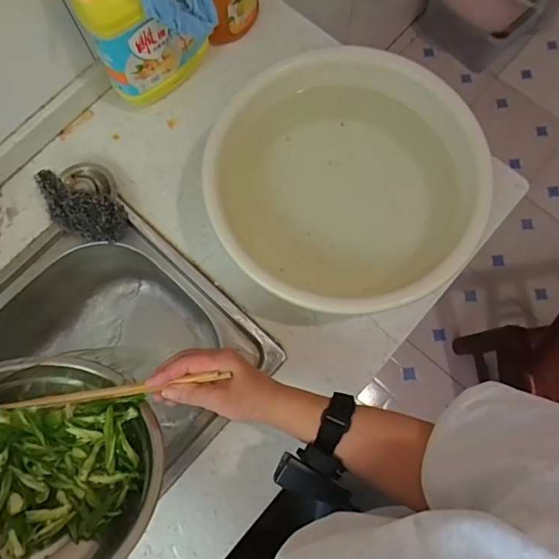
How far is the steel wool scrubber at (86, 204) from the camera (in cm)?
59.8
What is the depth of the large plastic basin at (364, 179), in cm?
57.1
